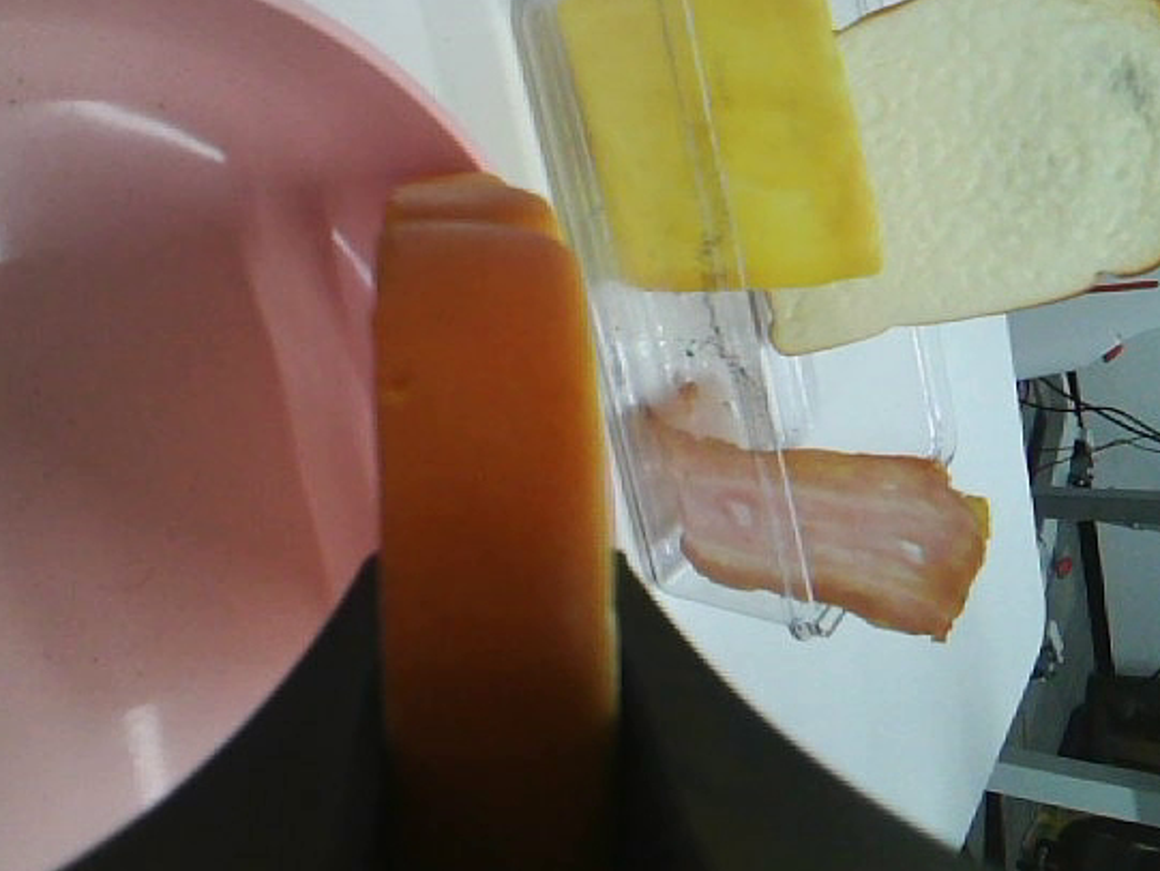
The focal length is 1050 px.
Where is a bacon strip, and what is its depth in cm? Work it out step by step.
Position in the image: (890, 535)
Opposite edges: (673, 487), (984, 562)
Span in pixels = sqrt((984 - 673)**2 + (562 - 487)**2) = 320 px
Physical span ~ 8.3 cm
Depth = focal length * physical span / span in pixels = 1050 * 8.3 / 320 = 27.2 cm
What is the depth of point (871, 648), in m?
0.451
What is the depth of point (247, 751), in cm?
7.9
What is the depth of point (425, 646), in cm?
7.9
